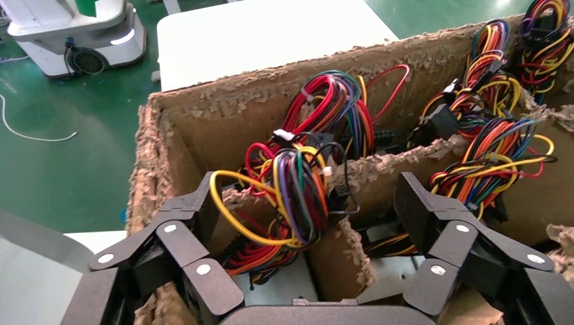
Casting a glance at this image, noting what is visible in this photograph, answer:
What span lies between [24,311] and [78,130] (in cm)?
133.4

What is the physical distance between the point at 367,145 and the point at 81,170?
1629mm

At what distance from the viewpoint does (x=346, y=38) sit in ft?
2.375

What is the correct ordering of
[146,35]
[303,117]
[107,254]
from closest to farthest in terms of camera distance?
1. [107,254]
2. [303,117]
3. [146,35]

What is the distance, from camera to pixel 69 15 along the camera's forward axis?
1.592 meters

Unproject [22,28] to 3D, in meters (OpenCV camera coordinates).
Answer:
(-1.424, -0.732, 1.569)

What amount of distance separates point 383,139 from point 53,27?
202.8 centimetres

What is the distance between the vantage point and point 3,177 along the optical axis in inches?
59.00

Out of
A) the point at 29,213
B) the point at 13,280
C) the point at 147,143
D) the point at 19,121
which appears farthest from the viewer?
the point at 19,121

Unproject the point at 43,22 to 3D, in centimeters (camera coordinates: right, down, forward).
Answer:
(-132.3, -77.5, 157.9)

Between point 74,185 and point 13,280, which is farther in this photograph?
point 74,185

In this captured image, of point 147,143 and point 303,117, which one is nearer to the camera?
point 147,143

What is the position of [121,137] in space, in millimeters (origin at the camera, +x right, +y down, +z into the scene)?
(-889, -151, 1559)

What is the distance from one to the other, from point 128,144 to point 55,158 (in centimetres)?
39.0

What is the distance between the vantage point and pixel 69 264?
706mm

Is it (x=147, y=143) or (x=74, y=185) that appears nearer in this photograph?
(x=147, y=143)

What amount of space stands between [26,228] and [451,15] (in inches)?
88.14

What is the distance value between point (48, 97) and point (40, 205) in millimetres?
844

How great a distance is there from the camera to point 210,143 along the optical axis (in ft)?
0.920

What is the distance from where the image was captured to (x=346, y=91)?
0.773 feet

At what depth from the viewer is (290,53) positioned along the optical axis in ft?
2.346

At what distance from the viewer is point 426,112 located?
0.908 ft

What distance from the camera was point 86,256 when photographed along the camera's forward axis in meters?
0.784
